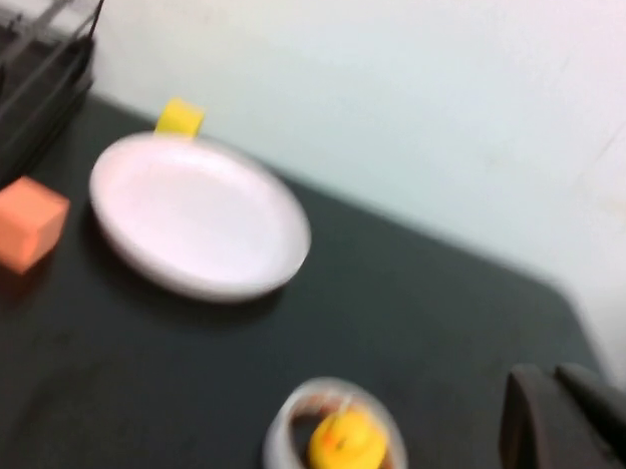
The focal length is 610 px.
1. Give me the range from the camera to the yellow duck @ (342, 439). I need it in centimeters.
~40.0 centimeters
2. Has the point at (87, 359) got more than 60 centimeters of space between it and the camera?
Nope
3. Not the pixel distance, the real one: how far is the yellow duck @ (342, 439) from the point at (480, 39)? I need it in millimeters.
~428 millimeters
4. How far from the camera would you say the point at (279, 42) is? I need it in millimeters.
~615 millimeters
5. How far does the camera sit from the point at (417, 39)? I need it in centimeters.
~62.2 centimeters
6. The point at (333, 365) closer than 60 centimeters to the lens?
Yep
